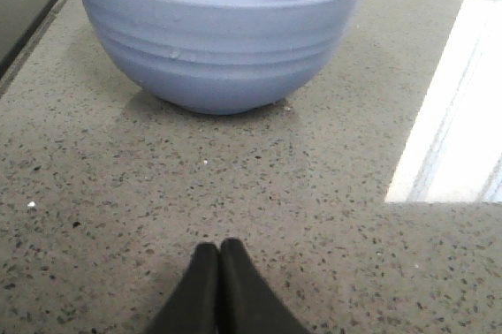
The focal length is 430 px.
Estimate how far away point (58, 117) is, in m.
0.23
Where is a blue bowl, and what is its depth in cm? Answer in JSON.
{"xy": [219, 28], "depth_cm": 17.3}
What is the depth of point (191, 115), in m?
0.24
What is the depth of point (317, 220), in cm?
18.0
